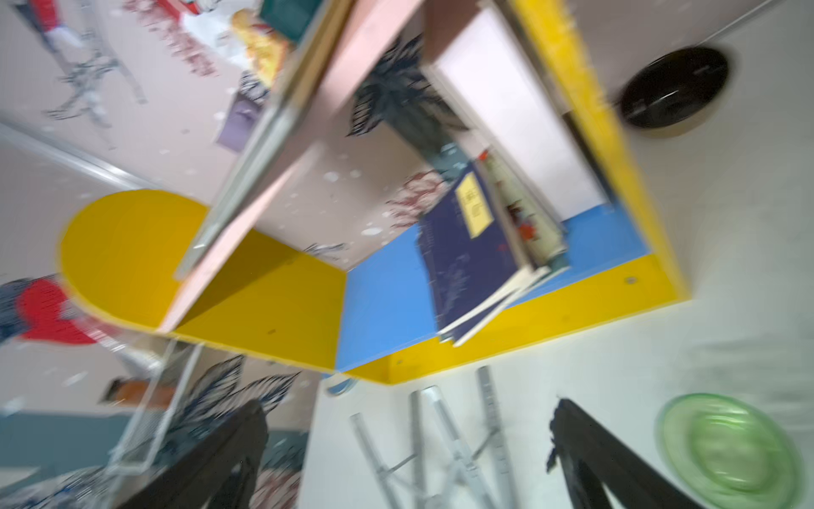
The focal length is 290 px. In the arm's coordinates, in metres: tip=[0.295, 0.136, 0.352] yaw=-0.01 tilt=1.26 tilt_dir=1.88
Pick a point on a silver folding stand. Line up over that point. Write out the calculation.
Silver folding stand: at (464, 465)
Going straight down, the gripper lands at: (648, 468)
Gap right in the picture ≈ -0.164 m
Gap up in the picture ≈ 0.004 m
Picture right, in the arm's axes = (cos(yaw), sin(yaw)) = (cos(-0.01), sin(-0.01)) = (1.000, -0.010)
Picture up, in the arm's axes = (-sin(yaw), cos(yaw)) = (0.010, 1.000)
Move = gap right × picture right + gap up × picture up = -0.164 × (1.000, -0.010) + 0.004 × (0.010, 1.000) = (-0.164, 0.006) m
Target = tip + move = (0.295, 0.136) + (-0.164, 0.006) = (0.131, 0.142) m
Distance to move = √((-0.164)² + 0.006²) = 0.164 m
Lined up to begin with (within 0.02 m)? 0.164 ≥ 0.02, so no
